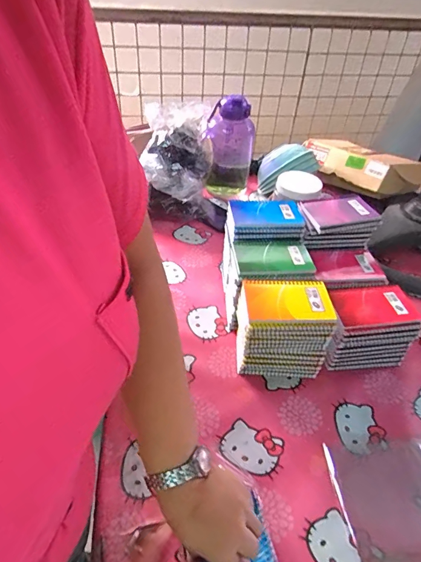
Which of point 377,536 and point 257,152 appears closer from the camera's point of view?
point 377,536

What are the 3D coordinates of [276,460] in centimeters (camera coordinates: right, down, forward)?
(9.2, 25.0, 53.0)

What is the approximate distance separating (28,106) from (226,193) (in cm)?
90.3

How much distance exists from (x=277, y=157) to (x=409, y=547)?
80.6 cm

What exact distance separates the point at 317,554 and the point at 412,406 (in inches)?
10.84

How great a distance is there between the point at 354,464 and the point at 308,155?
2.400ft

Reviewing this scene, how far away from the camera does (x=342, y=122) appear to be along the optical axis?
1112 millimetres

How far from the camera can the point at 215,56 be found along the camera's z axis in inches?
37.48

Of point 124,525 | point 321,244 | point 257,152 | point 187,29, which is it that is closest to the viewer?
point 124,525

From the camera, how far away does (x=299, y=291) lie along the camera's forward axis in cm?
59.5

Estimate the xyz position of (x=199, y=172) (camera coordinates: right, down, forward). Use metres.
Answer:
(-0.025, -0.258, 0.902)

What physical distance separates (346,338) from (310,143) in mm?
669

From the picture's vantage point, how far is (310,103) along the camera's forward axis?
1074mm

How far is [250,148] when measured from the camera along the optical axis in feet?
3.199

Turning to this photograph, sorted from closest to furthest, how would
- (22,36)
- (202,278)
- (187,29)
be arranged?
1. (22,36)
2. (202,278)
3. (187,29)

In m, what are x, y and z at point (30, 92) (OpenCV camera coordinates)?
(-0.083, -0.087, 0.175)

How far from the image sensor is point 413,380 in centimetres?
63.6

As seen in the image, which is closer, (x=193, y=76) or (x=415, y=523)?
(x=415, y=523)

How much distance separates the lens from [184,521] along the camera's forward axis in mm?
356

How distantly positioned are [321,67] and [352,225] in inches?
21.36

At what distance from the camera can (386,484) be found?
51.7 centimetres

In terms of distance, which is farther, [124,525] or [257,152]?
[257,152]

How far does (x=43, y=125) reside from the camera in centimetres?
18.2
